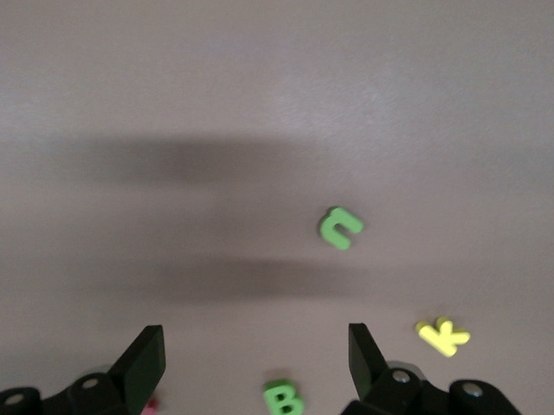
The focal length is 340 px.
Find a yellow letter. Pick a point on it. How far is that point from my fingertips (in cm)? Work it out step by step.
Where the fingertips would meet: pixel (256, 330), depth ≈ 16.4 cm
Yellow letter: pixel (444, 336), depth ≈ 24.0 cm
Ahead = object depth − fingertip depth = 24.0 − 16.4 = 7.6 cm
Right of the fingertips ≈ 13.1 cm
Down from the fingertips ≈ 3.3 cm
Straight-line distance = √(ahead² + right² + down²) = √(7.6² + 13.1² + 3.3²) = 15.5 cm
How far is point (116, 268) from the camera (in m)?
0.238
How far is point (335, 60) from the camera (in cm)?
21.2
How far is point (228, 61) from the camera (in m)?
0.212
